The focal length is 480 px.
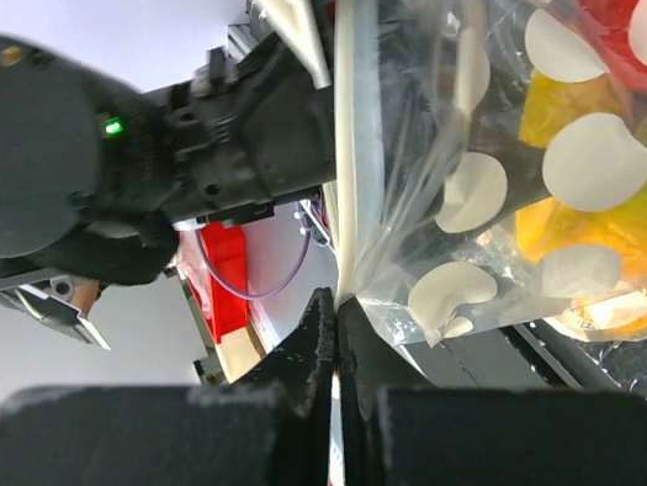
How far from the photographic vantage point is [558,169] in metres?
0.190

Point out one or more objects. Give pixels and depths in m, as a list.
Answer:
- dotted bag (486, 181): 0.187 m

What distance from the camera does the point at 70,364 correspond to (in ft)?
7.429

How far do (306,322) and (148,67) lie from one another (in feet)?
2.280

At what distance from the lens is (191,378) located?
2.399 m

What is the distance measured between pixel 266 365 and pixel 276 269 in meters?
0.706

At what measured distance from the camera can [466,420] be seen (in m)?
0.033

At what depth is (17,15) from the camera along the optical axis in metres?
0.587

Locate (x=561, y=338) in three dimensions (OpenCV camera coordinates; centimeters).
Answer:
(15.5, 6.2, 30.7)

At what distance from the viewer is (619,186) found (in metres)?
0.187

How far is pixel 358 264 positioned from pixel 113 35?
0.660m

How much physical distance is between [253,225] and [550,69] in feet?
2.268

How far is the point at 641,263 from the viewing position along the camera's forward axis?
0.190 m

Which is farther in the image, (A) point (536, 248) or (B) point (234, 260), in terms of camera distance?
(B) point (234, 260)

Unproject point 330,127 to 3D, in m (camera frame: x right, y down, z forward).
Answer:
(0.003, -0.045, 0.188)

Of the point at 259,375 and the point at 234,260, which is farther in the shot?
the point at 234,260

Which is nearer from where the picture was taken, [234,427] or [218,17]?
[234,427]

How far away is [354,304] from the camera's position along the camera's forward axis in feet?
0.422
